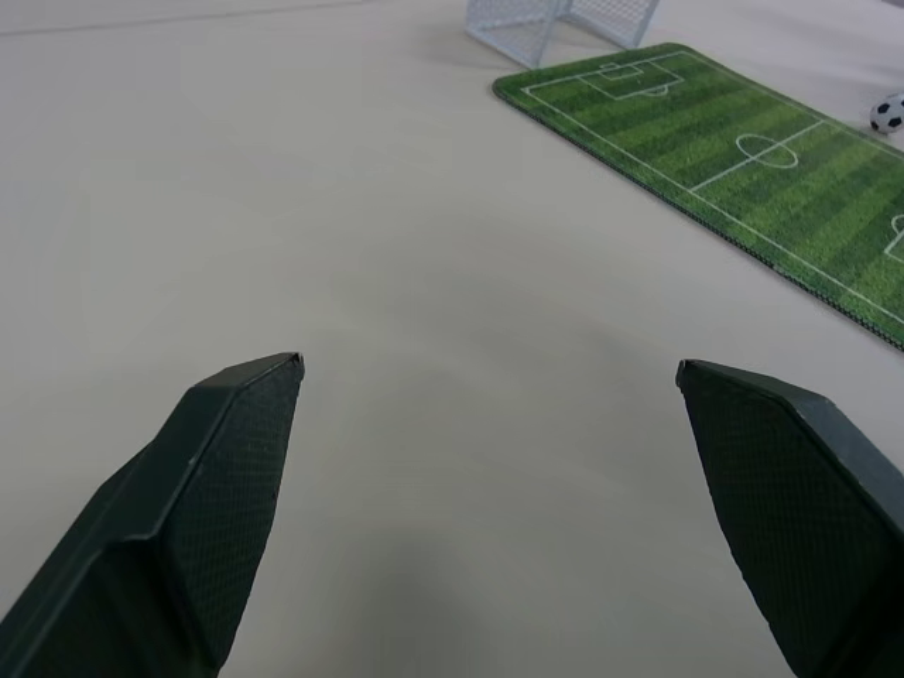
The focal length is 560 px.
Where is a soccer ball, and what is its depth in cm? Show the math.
Location: (886, 116)
Opposite edges: (887, 98), (887, 133)
Size in the image = 133 − 98 = 35 px
Real size ≈ 2.1 cm
Distance = focal length × real size ÷ size in the image = 560 × 2.1 ÷ 35 = 33.6 cm
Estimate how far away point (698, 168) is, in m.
0.27
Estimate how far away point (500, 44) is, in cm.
32.6
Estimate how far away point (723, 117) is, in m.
0.32
